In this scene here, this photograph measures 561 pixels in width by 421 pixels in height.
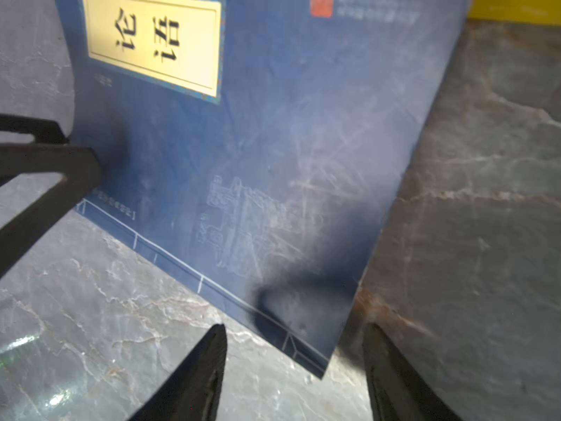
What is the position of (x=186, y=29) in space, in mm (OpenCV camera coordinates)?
(-38, -69, 97)

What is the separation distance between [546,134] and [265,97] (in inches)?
3.68

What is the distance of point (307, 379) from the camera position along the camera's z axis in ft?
0.366

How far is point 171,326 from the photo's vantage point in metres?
0.145

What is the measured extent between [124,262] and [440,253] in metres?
0.177

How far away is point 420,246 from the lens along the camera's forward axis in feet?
0.288

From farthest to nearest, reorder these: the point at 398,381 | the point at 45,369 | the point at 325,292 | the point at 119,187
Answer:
the point at 45,369 > the point at 119,187 > the point at 325,292 > the point at 398,381

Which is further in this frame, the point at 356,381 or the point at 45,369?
the point at 45,369

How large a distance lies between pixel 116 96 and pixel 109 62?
0.61 inches

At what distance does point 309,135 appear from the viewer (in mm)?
82

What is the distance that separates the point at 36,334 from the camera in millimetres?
209

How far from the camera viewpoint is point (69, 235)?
183mm

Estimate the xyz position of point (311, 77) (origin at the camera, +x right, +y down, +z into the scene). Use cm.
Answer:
(1.1, -4.2, 7.8)

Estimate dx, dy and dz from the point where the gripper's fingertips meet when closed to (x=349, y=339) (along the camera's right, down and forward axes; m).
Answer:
(0.024, 0.003, 0.005)

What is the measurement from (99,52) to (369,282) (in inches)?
6.60

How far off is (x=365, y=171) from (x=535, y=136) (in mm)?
56

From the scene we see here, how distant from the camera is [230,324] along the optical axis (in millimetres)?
127

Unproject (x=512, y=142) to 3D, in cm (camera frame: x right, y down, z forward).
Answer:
(7.8, -2.1, 7.4)

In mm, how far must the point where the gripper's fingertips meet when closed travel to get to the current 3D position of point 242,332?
39

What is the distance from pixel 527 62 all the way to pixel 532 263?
2.41 inches

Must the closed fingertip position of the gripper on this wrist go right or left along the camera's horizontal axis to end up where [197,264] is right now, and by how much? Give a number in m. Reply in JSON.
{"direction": "left", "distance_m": 0.046}

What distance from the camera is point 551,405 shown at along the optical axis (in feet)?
0.245

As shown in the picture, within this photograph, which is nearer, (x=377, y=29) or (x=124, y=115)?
(x=377, y=29)

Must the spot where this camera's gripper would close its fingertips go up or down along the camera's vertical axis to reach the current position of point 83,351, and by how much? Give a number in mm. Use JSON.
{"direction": "down", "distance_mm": 48}

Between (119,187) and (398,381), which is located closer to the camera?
(398,381)

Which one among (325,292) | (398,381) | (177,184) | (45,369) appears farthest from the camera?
(45,369)

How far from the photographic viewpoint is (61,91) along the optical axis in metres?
0.177
